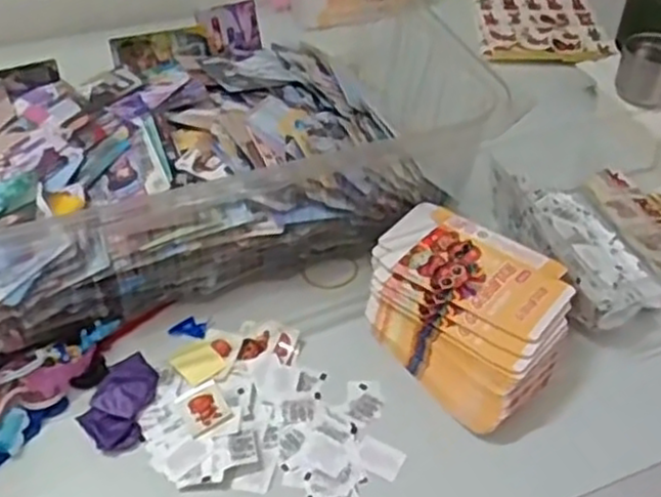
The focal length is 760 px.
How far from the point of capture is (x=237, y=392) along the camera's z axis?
0.533 meters

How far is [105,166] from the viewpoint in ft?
1.952

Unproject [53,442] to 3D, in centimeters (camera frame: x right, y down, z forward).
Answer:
(-18.1, 12.7, 51.7)

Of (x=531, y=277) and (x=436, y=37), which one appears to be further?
(x=436, y=37)

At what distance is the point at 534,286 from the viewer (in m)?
0.532

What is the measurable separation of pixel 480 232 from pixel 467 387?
0.132m

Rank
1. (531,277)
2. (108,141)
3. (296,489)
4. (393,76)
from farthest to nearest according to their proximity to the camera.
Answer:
(393,76) > (108,141) > (531,277) > (296,489)

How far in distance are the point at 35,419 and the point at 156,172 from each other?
0.192 meters

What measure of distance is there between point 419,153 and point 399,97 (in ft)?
0.409

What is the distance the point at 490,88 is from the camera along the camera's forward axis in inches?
23.29

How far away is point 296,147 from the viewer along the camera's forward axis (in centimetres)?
60.7

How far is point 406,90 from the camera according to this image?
709mm

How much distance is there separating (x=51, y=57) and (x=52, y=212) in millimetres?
244

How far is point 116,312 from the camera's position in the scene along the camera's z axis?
56.6 cm

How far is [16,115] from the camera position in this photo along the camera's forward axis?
659 mm

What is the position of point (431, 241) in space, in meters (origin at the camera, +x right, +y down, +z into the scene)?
(0.077, -0.006, 0.571)

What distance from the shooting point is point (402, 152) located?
0.622m

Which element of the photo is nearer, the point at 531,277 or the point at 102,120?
the point at 531,277

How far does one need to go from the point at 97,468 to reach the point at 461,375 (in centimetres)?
24.7

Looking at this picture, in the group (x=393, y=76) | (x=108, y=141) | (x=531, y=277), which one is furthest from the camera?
(x=393, y=76)

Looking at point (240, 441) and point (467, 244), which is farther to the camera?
point (467, 244)

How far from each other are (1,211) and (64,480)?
0.654 ft

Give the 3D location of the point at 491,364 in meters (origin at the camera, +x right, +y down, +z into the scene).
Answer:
(0.107, 0.077, 0.497)
